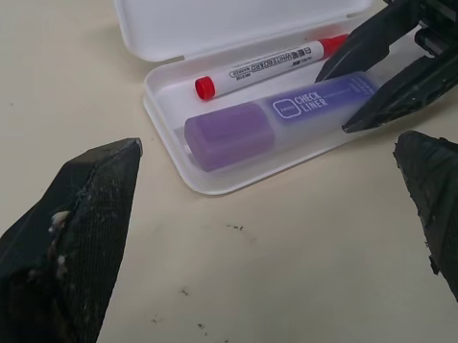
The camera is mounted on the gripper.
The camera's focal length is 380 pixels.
The move from the red cap at pixel x=205, y=89 to the purple marker at pixel x=225, y=137 in camera left/right, up/down and forward/back is 0.5 in to the right, 1.0 in down and 1.7 in back.
To get the red cap at pixel x=205, y=89 to the position of the red marker at pixel x=227, y=80, move it in camera terms 0.5 in to the right, 0.3 in up and 0.5 in forward.
